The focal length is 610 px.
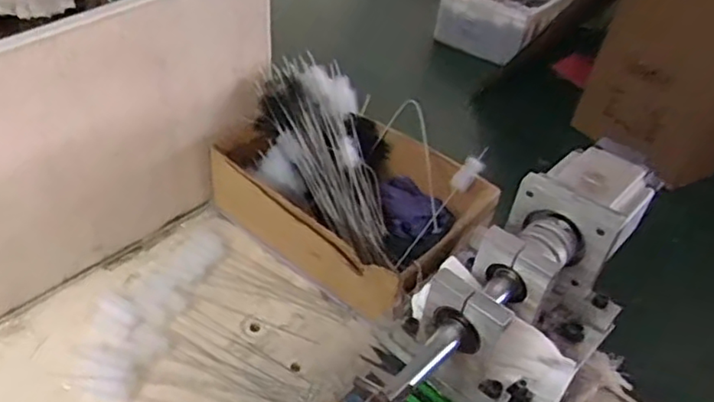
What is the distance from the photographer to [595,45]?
2202 mm

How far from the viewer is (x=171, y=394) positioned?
55.3 centimetres

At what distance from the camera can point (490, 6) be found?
250.3 cm

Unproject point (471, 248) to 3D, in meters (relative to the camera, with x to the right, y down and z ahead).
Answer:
(0.113, 0.047, 0.626)

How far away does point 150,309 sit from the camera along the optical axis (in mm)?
605

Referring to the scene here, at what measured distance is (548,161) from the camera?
2716mm

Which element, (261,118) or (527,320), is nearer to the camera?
(527,320)

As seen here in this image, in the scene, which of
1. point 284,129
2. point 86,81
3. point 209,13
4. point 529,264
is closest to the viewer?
point 529,264

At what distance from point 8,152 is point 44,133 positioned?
36 mm

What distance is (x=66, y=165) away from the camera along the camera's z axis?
0.577 metres

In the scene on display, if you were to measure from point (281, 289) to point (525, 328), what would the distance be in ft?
0.881

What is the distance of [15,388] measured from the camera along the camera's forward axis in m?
0.541

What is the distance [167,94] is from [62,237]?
18.8cm

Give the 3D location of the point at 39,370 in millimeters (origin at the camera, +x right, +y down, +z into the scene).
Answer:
(-305, 163, 555)

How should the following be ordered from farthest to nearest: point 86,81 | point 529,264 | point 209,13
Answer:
point 209,13 > point 86,81 > point 529,264

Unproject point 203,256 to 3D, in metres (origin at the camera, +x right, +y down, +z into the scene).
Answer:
(-0.175, 0.064, 0.678)

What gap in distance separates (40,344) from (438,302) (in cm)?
39.6

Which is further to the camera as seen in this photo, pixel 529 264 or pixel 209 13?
pixel 209 13

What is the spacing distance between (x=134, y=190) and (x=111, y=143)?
0.072m

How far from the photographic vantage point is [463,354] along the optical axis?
482 mm

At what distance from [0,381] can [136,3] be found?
1.248ft

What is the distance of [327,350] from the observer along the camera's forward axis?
0.611 metres

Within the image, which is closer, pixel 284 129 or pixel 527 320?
pixel 527 320
